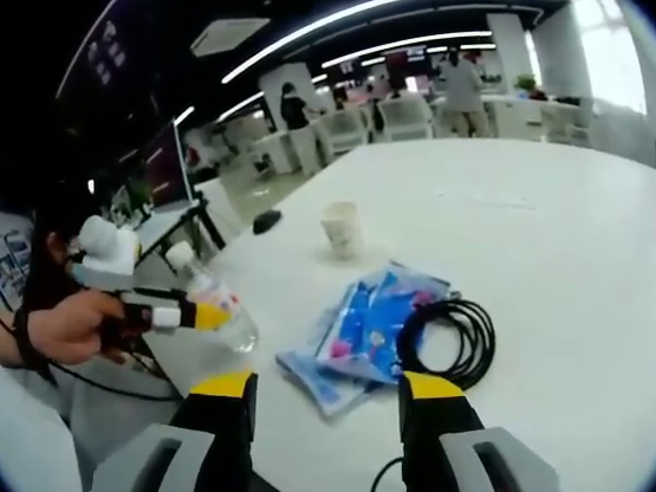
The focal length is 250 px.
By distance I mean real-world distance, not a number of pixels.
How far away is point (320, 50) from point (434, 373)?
17.347ft

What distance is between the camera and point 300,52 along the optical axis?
383.0cm

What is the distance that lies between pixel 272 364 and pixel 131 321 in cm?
18.4

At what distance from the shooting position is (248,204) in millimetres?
3318

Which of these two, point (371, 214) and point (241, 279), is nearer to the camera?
point (241, 279)

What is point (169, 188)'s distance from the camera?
24.22 inches

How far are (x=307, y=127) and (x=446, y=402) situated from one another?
358.7 centimetres

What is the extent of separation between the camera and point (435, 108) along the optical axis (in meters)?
2.432

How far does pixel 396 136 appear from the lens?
2.391 meters

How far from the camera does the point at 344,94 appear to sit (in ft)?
8.286

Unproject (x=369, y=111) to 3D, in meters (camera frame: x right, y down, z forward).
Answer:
(0.507, -1.629, 2.694)

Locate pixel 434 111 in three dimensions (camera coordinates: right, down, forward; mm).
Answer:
(1264, -1598, 2467)

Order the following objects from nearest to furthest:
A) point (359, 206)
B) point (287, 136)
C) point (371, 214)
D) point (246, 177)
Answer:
point (371, 214) → point (359, 206) → point (287, 136) → point (246, 177)

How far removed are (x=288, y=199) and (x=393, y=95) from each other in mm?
2171

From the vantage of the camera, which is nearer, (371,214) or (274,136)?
(371,214)

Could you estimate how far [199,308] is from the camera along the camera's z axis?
0.247 metres

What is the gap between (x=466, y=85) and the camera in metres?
1.883
